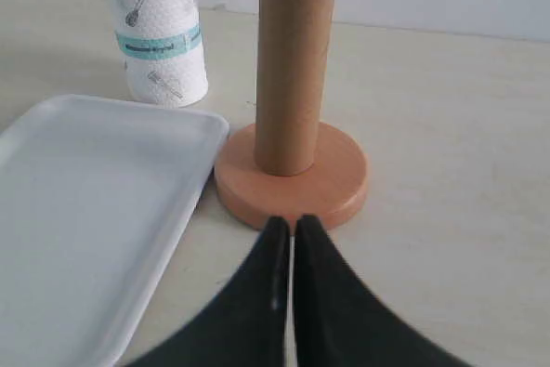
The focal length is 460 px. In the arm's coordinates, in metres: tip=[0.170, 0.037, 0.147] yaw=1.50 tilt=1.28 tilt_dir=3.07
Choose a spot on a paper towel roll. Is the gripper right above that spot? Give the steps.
Paper towel roll: pixel (153, 11)
Going straight down, the gripper lands: below the picture
Gap right in the picture ≈ -0.122 m
Gap up in the picture ≈ 0.310 m
Picture right, in the arm's axes = (cos(yaw), sin(yaw)) = (cos(1.50), sin(1.50)) = (0.071, 0.997)
Picture up, in the arm's axes = (-sin(yaw), cos(yaw)) = (-0.997, 0.071)
Move = gap right × picture right + gap up × picture up = -0.122 × (0.071, 0.997) + 0.310 × (-0.997, 0.071) = (-0.318, -0.100) m
New position = tip + move = (0.170, 0.037) + (-0.318, -0.100) = (-0.148, -0.063) m
Distance to move = √((-0.318)² + (-0.100)²) = 0.333 m
Lined up (within 0.02 m)? 0.333 ≥ 0.02, so no
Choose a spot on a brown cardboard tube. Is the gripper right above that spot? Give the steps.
Brown cardboard tube: pixel (293, 43)
Going straight down, the gripper lands: below the picture
Gap right in the picture ≈ 0.000 m
Gap up in the picture ≈ 0.196 m
Picture right, in the arm's axes = (cos(yaw), sin(yaw)) = (cos(1.50), sin(1.50)) = (0.071, 0.997)
Picture up, in the arm's axes = (-sin(yaw), cos(yaw)) = (-0.997, 0.071)
Move = gap right × picture right + gap up × picture up = 0.000 × (0.071, 0.997) + 0.196 × (-0.997, 0.071) = (-0.195, 0.014) m
New position = tip + move = (0.170, 0.037) + (-0.195, 0.014) = (-0.025, 0.051) m
Distance to move = √((-0.195)² + 0.014²) = 0.196 m
Lined up (within 0.02 m)? 0.196 ≥ 0.02, so no
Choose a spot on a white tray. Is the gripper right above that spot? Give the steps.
White tray: pixel (84, 202)
Going straight down, the gripper lands: below the picture
Gap right in the picture ≈ -0.160 m
Gap up in the picture ≈ 0.174 m
Picture right, in the arm's axes = (cos(yaw), sin(yaw)) = (cos(1.50), sin(1.50)) = (0.071, 0.997)
Picture up, in the arm's axes = (-sin(yaw), cos(yaw)) = (-0.997, 0.071)
Move = gap right × picture right + gap up × picture up = -0.160 × (0.071, 0.997) + 0.174 × (-0.997, 0.071) = (-0.185, -0.147) m
New position = tip + move = (0.170, 0.037) + (-0.185, -0.147) = (-0.015, -0.110) m
Distance to move = √((-0.185)² + (-0.147)²) = 0.236 m
Lined up (within 0.02 m)? 0.236 ≥ 0.02, so no
